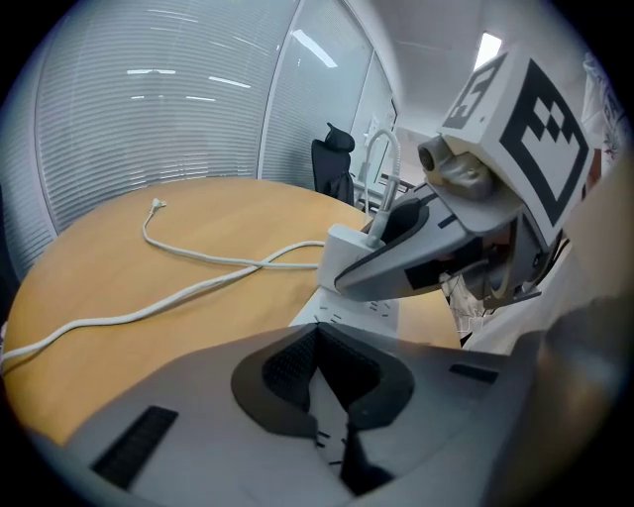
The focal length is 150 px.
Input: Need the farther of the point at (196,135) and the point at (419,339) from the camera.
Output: the point at (196,135)
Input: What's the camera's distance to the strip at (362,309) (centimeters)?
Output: 14.9 cm
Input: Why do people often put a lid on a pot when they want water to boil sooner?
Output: The lid traps heat and steam, so the water warms up faster.
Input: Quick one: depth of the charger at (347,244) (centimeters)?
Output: 12.6 cm
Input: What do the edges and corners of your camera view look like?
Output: Dark and curved, like a fisheye lens.
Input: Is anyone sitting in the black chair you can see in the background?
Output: No, it's empty.
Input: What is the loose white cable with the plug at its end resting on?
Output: The white cable is resting on the wooden-coloured table.
